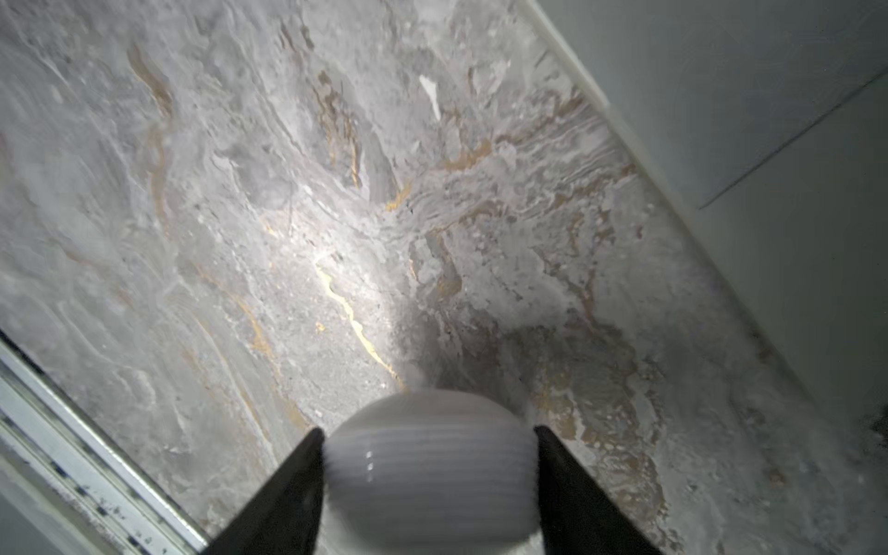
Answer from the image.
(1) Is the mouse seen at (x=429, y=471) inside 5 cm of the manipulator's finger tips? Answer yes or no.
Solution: Yes.
